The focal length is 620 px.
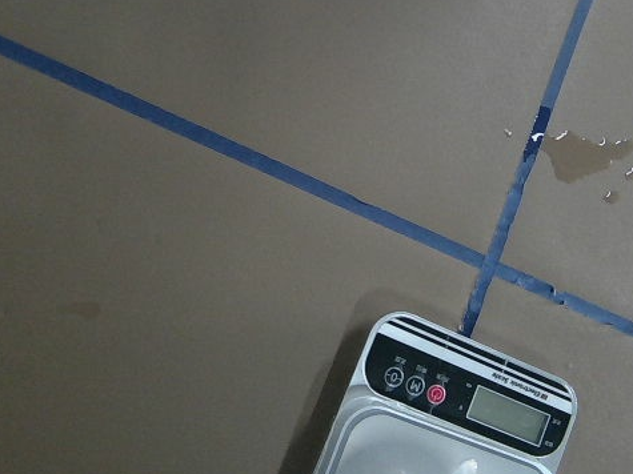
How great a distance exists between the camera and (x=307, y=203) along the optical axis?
0.385 m

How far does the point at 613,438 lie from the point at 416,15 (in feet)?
1.044

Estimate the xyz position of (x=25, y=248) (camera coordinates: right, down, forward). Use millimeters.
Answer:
(-162, 6, 358)

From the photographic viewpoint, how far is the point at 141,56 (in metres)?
0.368

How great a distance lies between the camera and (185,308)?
1.222ft

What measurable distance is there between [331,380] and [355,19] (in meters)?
0.228

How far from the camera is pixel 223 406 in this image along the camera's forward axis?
14.80 inches

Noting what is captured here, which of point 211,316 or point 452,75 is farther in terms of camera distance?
point 452,75

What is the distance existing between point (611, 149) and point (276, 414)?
0.288 metres

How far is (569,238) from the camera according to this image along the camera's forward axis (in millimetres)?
415

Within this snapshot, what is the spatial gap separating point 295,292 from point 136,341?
0.096 m

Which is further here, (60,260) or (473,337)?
(473,337)

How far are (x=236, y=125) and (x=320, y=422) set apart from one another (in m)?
0.189

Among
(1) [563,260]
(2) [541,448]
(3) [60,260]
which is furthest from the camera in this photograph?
(1) [563,260]

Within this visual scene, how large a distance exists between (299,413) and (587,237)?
227mm

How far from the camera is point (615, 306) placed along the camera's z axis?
421 millimetres

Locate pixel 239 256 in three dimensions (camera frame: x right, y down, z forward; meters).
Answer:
(-0.046, 0.012, 0.378)

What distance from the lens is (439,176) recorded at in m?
0.399

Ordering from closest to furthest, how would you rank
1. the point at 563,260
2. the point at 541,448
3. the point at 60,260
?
the point at 60,260
the point at 541,448
the point at 563,260

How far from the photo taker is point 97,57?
14.35 inches

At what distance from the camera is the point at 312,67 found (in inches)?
15.17

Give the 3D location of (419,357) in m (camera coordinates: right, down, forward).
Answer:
(0.062, 0.073, 0.376)

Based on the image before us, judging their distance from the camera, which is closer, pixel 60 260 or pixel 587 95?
pixel 60 260
